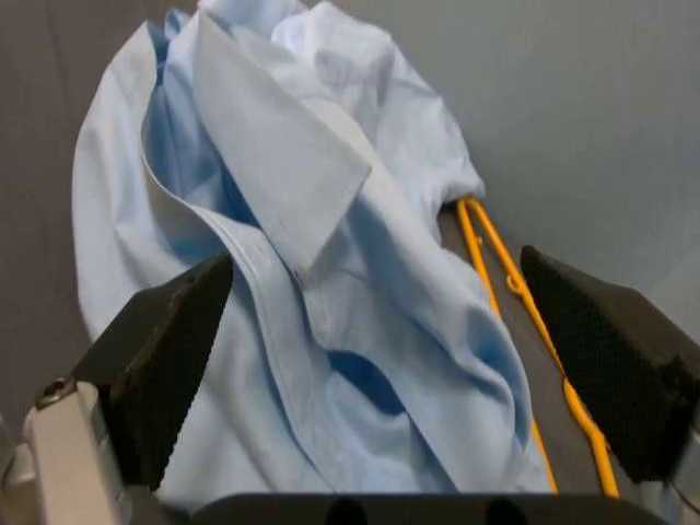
What's the z-distance of pixel (581,46) from the camera, in cm? Use a full sentence. -> The range from the camera to pixel (581,46) is 44.7 centimetres.
From the camera's point of view, is pixel (622,431) or pixel (521,46) farther away? Use a full sentence. -> Of pixel (521,46) and pixel (622,431), the more distant from the viewpoint is pixel (521,46).
Could you figure out which of pixel (649,27) and pixel (653,290) is farther away? Use a full sentence. -> Out of pixel (649,27) and pixel (653,290), the one further from the camera is pixel (653,290).
How far from pixel (649,27) is pixel (653,290), in cm? Use a full sentence. -> Pixel (653,290) and pixel (649,27) are 26.7 centimetres apart.
What's the distance from my viewpoint to pixel (572,58), in cm? Use a full sentence. -> The depth of pixel (572,58) is 45.5 centimetres.
Please determine how far apart pixel (521,46) and pixel (627,78) are. In cm, please. Use a full sentence. -> The real-world distance between pixel (521,46) and pixel (627,78) is approximately 12.9 centimetres.
Roughly how far is pixel (572,58) from pixel (581,46) in the actual scene, in cm? Use a full sentence. -> The straight-line distance between pixel (572,58) and pixel (581,46) is 1.3 centimetres.
